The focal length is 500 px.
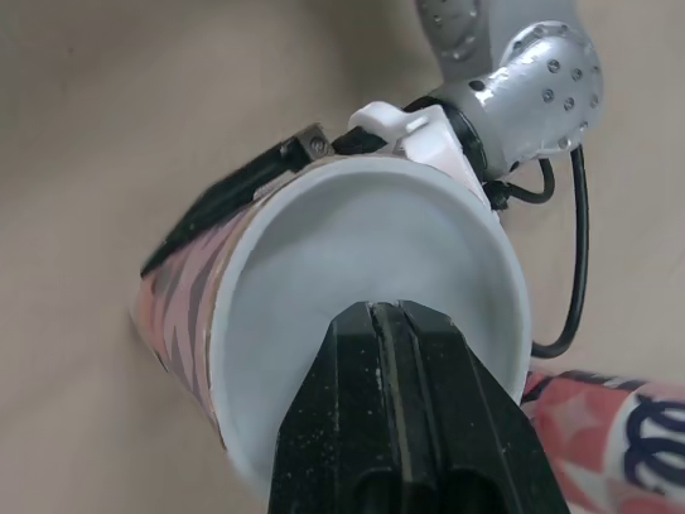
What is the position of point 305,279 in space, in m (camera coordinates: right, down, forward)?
(-0.008, 0.005, 0.103)

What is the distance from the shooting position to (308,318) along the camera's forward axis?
0.105 metres

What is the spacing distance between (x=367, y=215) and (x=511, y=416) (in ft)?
0.172

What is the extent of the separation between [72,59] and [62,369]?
0.399ft

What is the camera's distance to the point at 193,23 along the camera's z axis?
217 mm

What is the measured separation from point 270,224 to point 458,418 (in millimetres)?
52

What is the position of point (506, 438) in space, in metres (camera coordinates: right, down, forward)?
(0.020, 0.023, 0.061)

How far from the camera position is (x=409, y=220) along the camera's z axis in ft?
0.347

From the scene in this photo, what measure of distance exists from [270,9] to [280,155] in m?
0.107

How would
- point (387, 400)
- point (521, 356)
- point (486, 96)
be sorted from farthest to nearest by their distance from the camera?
point (486, 96) → point (521, 356) → point (387, 400)

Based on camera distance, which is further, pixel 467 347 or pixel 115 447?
pixel 115 447

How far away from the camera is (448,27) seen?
212 millimetres

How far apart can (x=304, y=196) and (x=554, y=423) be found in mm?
215

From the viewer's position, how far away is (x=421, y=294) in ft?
0.358

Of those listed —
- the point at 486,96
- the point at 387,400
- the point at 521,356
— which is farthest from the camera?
the point at 486,96

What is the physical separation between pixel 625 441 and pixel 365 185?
0.646ft

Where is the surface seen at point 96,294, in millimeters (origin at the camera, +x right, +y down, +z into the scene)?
(-100, 15, 200)

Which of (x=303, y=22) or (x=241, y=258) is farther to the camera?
(x=303, y=22)

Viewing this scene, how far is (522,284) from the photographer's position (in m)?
0.104

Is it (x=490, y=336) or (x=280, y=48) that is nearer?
(x=490, y=336)

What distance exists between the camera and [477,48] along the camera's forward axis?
20.5 centimetres

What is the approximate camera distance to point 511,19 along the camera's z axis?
0.649ft

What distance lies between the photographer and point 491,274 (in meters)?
0.104
